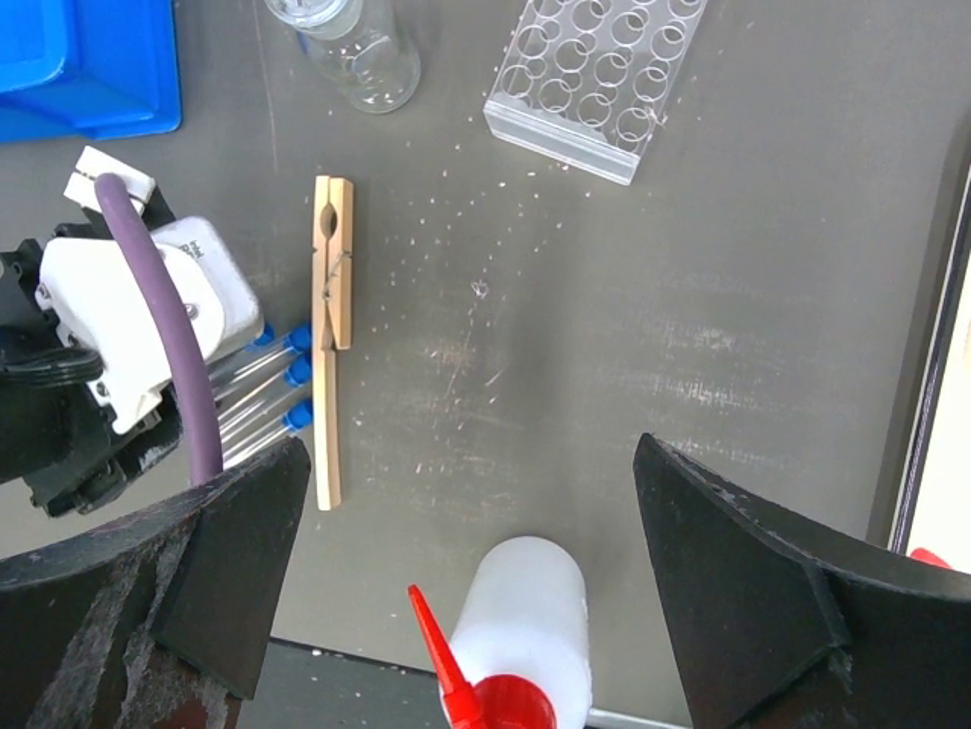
Suppose something hits the red nozzle at (463, 706) on the side next to the blue cap at (298, 418). Does the red nozzle at (463, 706) move left or right in the image?
right
If I flick the blue cap at (298, 418) sideways toward whichever left-or-right border of the image is closest, does it go right or left?
left
In a Cartesian frame with y pointing up over the image, would subtracting the y of the blue cap at (298, 418) from the y of the red nozzle at (463, 706) give a negative or positive number?
negative
If the camera moved only as far as the blue cap at (298, 418) is away, would it still fall short of the red nozzle at (463, 706)?
no
